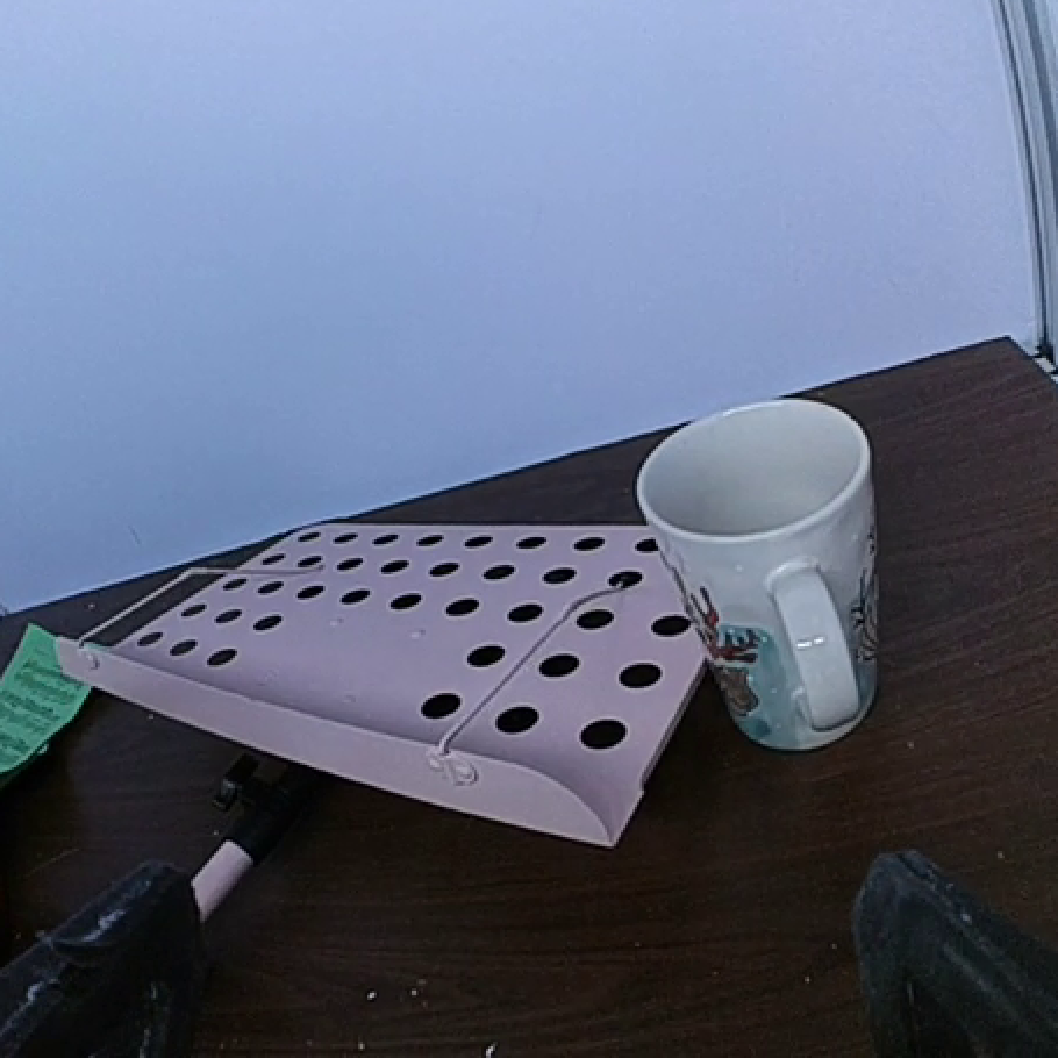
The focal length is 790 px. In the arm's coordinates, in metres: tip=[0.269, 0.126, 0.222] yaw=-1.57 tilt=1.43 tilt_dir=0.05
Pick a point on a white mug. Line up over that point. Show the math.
White mug: at (763, 573)
Where the gripper would land: below the image
Gap right in the image ≈ 0.053 m
Gap up in the image ≈ 0.164 m
Image right, in the arm's axes = (cos(yaw), sin(yaw)) = (cos(-1.57), sin(-1.57)) = (0.001, -1.000)
Image up, in the arm's axes = (-sin(yaw), cos(yaw)) = (1.000, 0.001)
Move = gap right * image right + gap up * image up = 0.053 * (0.001, -1.000) + 0.164 * (1.000, 0.001) = (0.164, -0.053) m
Target = tip + move = (0.269, 0.126) + (0.164, -0.053) = (0.433, 0.073) m
Distance to move = sqrt(0.164^2 + (-0.053)^2) = 0.172 m
Lined up before moving (within 0.02 m)? 0.172 >= 0.02, so no
